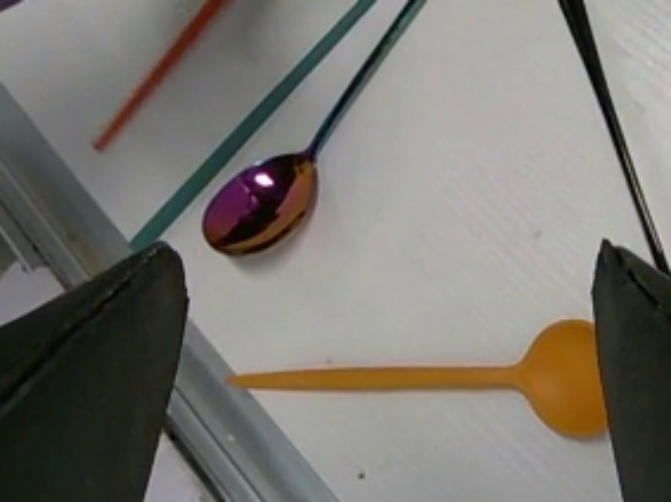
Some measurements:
Question: depth from camera for the point at (x=532, y=192)
Answer: Its depth is about 35.9 centimeters.

Question: Give the depth of the point at (x=643, y=169) relative to the camera.
Answer: 34.0 centimeters, roughly.

Question: Give the depth of the point at (x=216, y=301) relative to the camera.
Answer: The camera is 42.3 centimeters from the point at (x=216, y=301).

Question: If you measured straight from the point at (x=537, y=410) to the point at (x=532, y=192) with a ruler, what would you get?
Answer: Looks like 8.3 centimeters.

Question: How far does the camera sit from the point at (x=266, y=294)?
Answer: I'd estimate 41.1 centimeters.

Question: Depth reading at the point at (x=484, y=22)?
Answer: 37.5 centimeters from the camera.

Question: From where this photo was taken, how far away is the point at (x=86, y=455)?
Answer: Depth: 11.2 centimeters.

